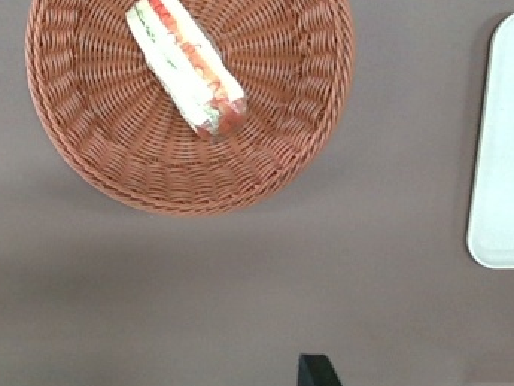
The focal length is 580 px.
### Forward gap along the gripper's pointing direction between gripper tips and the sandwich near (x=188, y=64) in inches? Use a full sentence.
For the fingertips to be even with the sandwich near (x=188, y=64), the arm must advance 12.9 inches.

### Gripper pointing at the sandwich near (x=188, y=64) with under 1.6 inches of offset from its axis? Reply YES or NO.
NO

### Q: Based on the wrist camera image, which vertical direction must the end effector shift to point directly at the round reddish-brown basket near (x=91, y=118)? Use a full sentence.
Seen from the hand camera, aiming at the round reddish-brown basket near (x=91, y=118) calls for a shift up.

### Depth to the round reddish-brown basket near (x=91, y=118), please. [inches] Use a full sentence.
Relative to the camera, the round reddish-brown basket near (x=91, y=118) sits at a depth of 22.5 inches.

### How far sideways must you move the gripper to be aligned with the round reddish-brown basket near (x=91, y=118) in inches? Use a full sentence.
The side offset from the fingertips to the round reddish-brown basket near (x=91, y=118) works out to 2.7 inches left.

